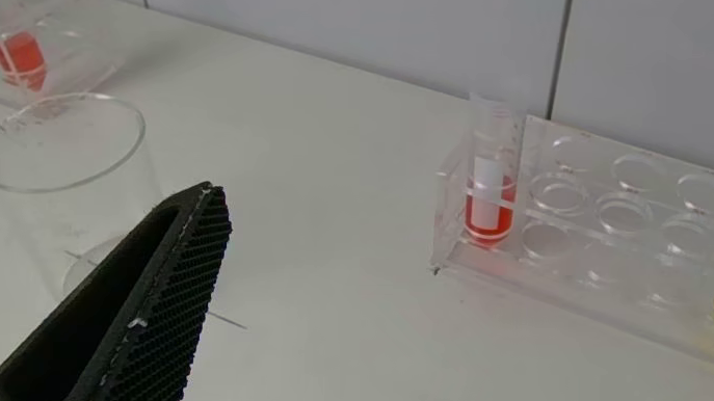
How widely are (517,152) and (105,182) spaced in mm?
202

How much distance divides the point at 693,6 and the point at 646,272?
0.597 feet

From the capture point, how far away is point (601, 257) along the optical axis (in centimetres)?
36.6

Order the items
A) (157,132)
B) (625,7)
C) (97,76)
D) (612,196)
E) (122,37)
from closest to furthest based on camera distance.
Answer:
1. (612,196)
2. (625,7)
3. (157,132)
4. (97,76)
5. (122,37)

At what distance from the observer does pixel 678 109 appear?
1.508 feet

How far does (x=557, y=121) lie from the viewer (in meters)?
0.517

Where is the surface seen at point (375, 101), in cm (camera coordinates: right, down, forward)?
(1.7, -7.9, 54.5)

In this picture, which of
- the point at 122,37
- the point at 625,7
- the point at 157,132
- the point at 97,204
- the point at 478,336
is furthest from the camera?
the point at 122,37

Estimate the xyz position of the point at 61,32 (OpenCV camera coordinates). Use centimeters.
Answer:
(-22.4, -12.8, 55.1)

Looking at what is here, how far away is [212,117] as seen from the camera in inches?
21.16

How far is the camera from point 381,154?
19.51 inches

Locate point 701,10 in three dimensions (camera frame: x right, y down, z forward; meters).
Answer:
(0.219, -0.121, 0.412)

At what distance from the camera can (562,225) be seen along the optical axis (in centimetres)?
35.2

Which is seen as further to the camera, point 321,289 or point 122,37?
point 122,37

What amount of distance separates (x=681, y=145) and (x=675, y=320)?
0.568 ft

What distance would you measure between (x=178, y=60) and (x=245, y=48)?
0.190 feet

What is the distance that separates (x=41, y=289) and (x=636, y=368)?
0.344 m

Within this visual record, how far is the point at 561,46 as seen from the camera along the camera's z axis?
0.480 m

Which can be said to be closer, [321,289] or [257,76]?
[321,289]

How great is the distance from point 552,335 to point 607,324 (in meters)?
0.034

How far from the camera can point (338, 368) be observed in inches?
14.29

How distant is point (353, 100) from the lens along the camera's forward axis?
54.9 centimetres
